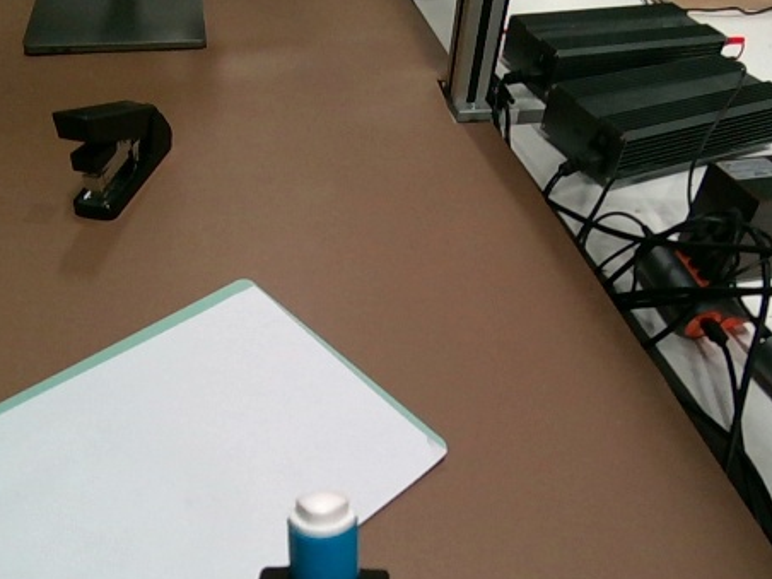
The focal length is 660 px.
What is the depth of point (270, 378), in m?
0.46
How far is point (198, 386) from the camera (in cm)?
45.0
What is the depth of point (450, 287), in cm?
53.7
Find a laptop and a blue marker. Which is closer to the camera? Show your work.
Laptop: at (99, 5), depth ≈ 86.1 cm
Blue marker: at (323, 535), depth ≈ 14.9 cm
Depths: 14.9 < 86.1
Answer: blue marker
